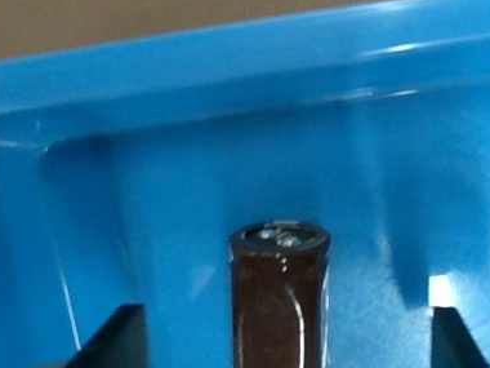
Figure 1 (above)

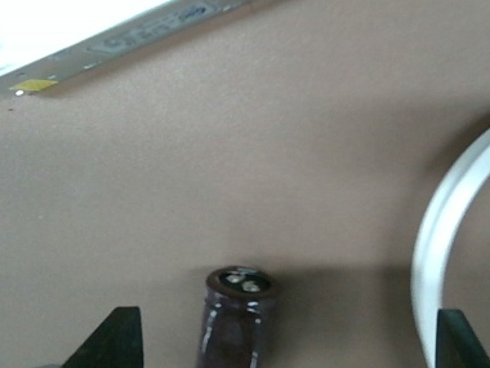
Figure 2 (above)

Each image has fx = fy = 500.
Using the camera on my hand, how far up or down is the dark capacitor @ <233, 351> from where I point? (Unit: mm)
Down 20mm.
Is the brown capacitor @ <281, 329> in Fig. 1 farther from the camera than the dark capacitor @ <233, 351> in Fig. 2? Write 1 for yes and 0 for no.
0
